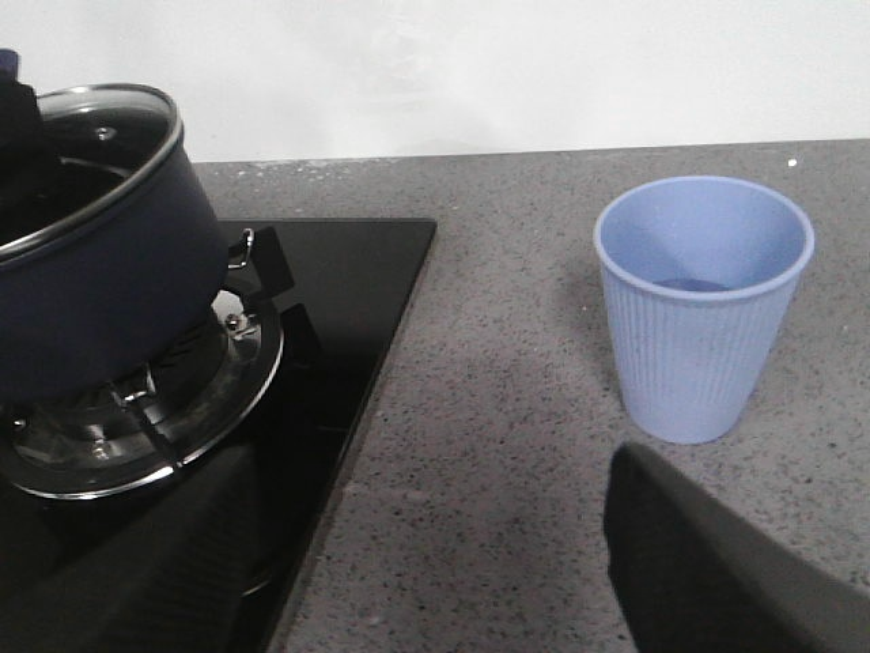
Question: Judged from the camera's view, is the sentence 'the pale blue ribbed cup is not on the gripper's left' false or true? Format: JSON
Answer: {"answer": "true"}

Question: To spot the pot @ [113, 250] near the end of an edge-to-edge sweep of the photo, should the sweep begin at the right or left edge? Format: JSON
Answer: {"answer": "right"}

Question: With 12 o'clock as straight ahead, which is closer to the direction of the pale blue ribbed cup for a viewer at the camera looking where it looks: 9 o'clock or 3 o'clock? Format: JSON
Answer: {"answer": "3 o'clock"}

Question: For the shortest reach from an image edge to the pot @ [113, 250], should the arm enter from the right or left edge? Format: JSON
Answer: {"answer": "left"}

